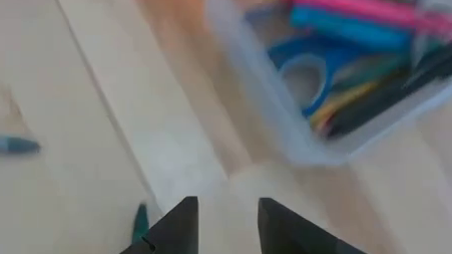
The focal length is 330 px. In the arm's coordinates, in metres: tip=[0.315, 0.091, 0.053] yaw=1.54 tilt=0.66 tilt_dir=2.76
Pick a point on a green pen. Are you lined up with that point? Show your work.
Green pen: pixel (139, 222)
Going straight down, the gripper lands at: (184, 220)
Offset right in the image ≈ -0.024 m
Offset up in the image ≈ -0.002 m
Image right, in the arm's axes = (cos(yaw), sin(yaw)) = (cos(1.54), sin(1.54)) = (0.031, 1.000)
Image up, in the arm's axes = (-sin(yaw), cos(yaw)) = (-1.000, 0.031)
Move = offset right × image right + offset up × image up = -0.024 × (0.031, 1.000) + (-0.002) × (-1.000, 0.031) = (0.001, -0.024) m
Target = tip + move = (0.315, 0.091) + (0.001, -0.024) = (0.316, 0.067) m
Length of the move = √(0.001² + (-0.024)²) = 0.024 m
Lined up (within 0.02 m)? 0.024 ≥ 0.02, so no
